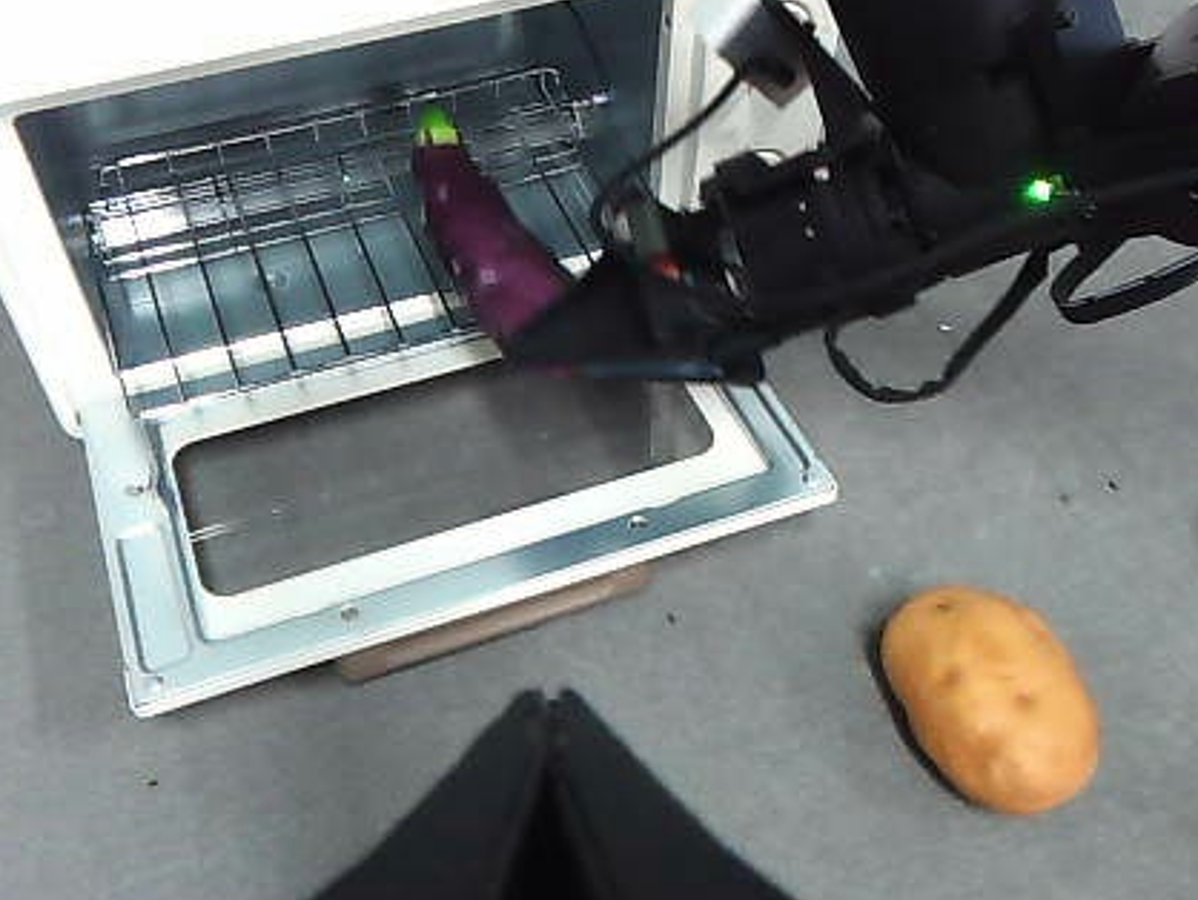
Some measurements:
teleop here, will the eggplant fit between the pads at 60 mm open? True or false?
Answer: True
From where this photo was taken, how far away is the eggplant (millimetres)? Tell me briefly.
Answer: About 549 mm from the camera.
